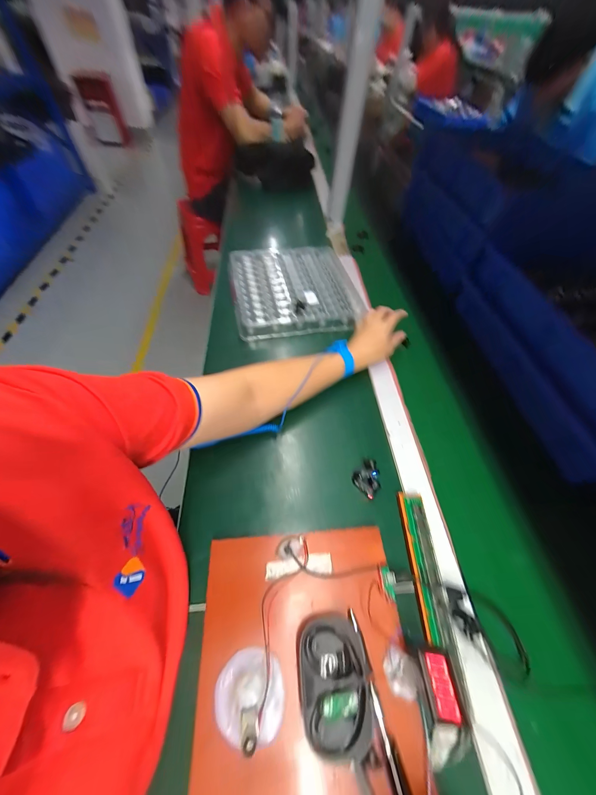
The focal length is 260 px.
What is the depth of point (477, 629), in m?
0.27
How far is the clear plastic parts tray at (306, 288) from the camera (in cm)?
59.0
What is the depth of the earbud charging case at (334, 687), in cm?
23.8
